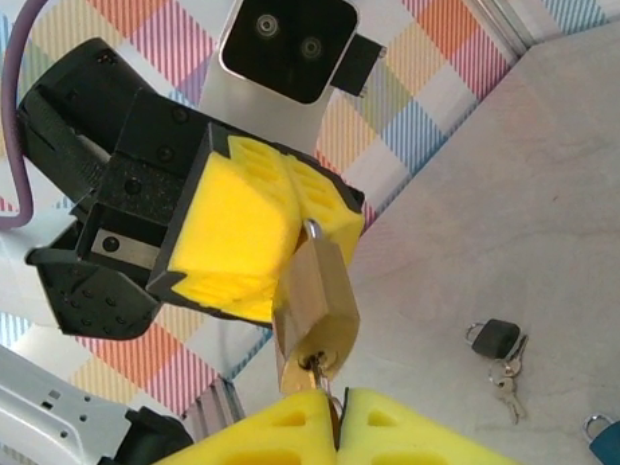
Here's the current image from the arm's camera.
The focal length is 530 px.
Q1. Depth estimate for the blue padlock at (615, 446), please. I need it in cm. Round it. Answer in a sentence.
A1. The distance from the camera to the blue padlock at (615, 446) is 29 centimeters.

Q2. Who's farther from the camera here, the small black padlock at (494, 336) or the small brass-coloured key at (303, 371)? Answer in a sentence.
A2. Of the small black padlock at (494, 336) and the small brass-coloured key at (303, 371), the one sitting further away is the small black padlock.

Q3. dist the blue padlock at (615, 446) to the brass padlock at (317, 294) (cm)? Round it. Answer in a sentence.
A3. As the crow flies, the blue padlock at (615, 446) to the brass padlock at (317, 294) is 27 centimeters.

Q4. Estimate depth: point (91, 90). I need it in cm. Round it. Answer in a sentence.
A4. Point (91, 90) is at a depth of 25 centimeters.

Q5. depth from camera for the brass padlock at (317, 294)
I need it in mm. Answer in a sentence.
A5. Seen from the camera, the brass padlock at (317, 294) lies at a depth of 103 millimeters.

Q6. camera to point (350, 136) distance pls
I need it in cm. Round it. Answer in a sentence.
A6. From where the picture was taken, point (350, 136) is about 82 centimeters away.

